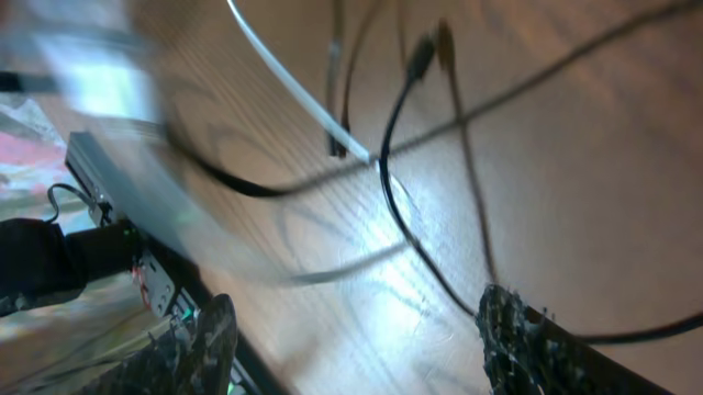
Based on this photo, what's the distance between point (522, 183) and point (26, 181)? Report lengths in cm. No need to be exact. 116
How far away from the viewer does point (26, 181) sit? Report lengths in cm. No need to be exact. 91
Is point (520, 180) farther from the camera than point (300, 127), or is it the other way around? point (300, 127)
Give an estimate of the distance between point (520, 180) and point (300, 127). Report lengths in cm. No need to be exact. 18
